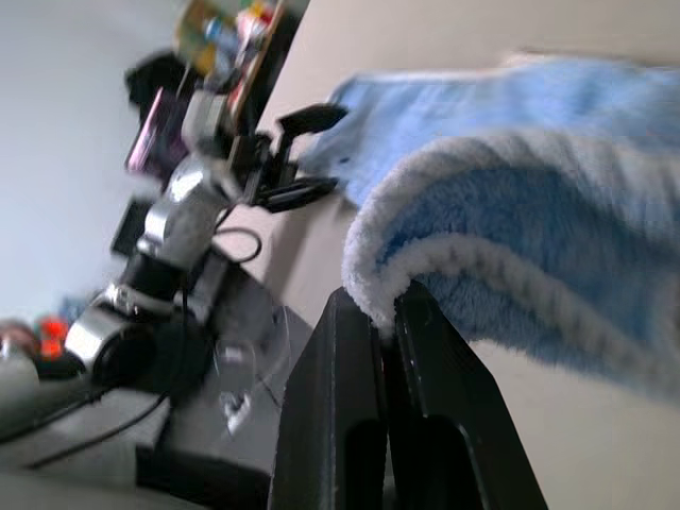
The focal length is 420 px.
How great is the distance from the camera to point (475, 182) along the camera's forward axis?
3.30 inches

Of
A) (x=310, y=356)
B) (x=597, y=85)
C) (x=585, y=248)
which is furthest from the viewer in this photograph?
(x=597, y=85)

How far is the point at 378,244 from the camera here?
3.03 inches

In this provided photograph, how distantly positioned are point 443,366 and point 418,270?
2.1 centimetres

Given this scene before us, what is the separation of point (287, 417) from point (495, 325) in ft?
0.18

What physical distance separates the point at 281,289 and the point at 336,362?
34.9cm

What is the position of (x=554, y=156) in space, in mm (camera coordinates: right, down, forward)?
(45, -20, 86)

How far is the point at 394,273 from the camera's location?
76 millimetres

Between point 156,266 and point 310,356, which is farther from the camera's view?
point 156,266

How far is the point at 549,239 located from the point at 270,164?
321 mm

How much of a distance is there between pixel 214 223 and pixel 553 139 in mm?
373

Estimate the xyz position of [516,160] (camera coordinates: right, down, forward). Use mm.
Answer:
(37, -18, 84)

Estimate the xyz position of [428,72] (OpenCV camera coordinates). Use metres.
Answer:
(0.073, -0.141, 0.327)

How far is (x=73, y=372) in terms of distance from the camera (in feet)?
1.18

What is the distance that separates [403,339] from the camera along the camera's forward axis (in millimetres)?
68

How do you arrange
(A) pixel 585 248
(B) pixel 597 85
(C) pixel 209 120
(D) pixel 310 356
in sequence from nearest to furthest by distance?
(D) pixel 310 356 < (A) pixel 585 248 < (B) pixel 597 85 < (C) pixel 209 120

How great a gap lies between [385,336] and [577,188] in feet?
0.18

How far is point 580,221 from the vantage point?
3.64 inches

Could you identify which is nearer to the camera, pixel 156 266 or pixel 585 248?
pixel 585 248

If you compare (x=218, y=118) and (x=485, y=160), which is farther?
(x=218, y=118)

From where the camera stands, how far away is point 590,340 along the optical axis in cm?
9.4

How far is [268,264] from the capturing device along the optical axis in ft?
1.48

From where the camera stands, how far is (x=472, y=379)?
63 millimetres
